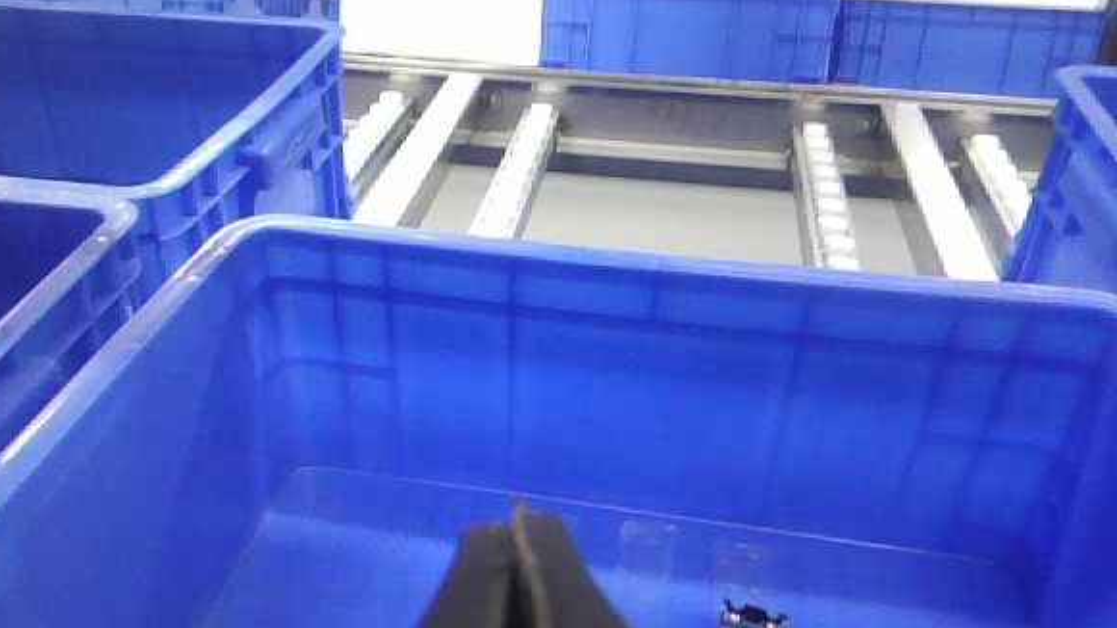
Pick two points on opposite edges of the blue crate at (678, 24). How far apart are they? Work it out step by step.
Real span: about 32.7 cm
Opposite edges: (544, 16), (833, 30)
Apparent span = sqrt((833 - 544)^2 + (30 - 16)^2) = 289 px
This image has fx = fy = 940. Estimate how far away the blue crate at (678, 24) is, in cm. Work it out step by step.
Distance = focal length * real span / apparent span = 940 * 32.7 / 289 = 106.4 cm
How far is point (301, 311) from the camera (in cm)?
46.7
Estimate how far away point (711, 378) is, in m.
0.440
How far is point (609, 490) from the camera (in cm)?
49.1
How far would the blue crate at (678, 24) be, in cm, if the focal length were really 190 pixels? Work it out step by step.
Distance = focal length * real span / apparent span = 190 * 32.7 / 289 = 21.5 cm
